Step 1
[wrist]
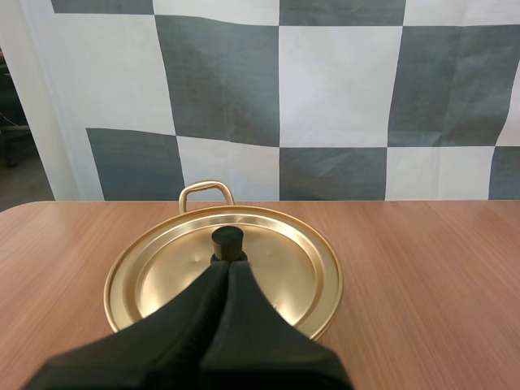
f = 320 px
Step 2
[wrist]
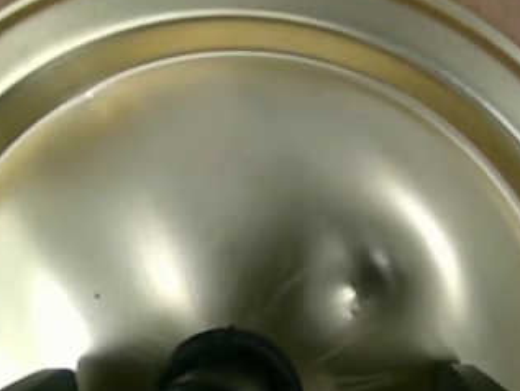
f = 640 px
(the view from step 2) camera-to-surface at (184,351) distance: 13 cm
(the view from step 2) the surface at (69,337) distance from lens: 13 cm
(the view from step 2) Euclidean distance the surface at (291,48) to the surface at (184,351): 6 cm
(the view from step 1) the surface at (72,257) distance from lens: 35 cm
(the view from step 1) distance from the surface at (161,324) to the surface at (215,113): 40 cm
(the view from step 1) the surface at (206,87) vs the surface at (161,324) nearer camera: The surface at (161,324)
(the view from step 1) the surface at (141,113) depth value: 46 cm
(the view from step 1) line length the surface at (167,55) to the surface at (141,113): 10 cm
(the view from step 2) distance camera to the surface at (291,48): 12 cm
